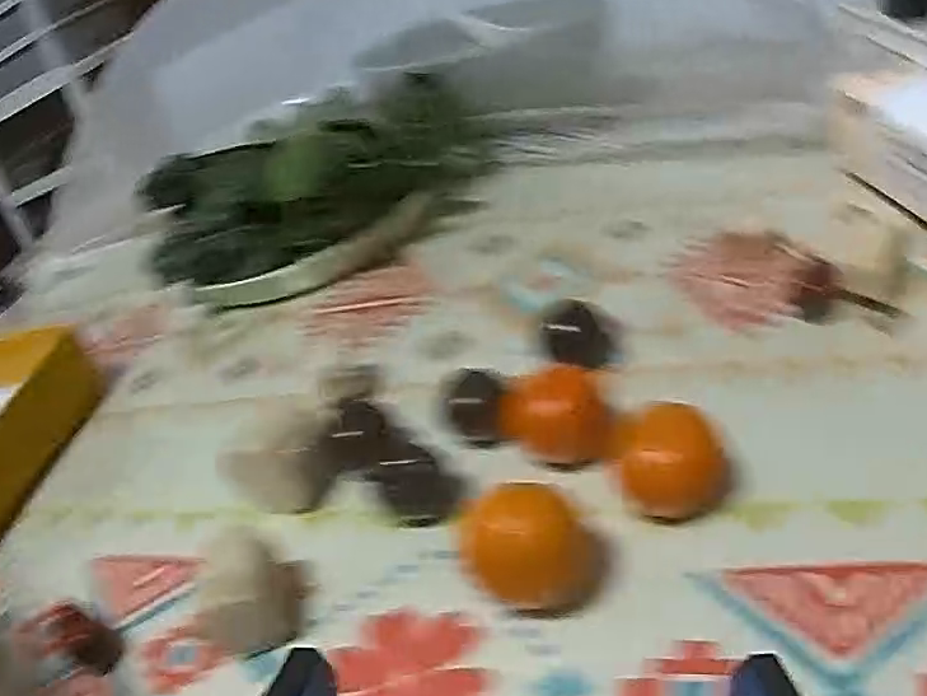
estimated width of the orange at (529, 550): 1.3 inches
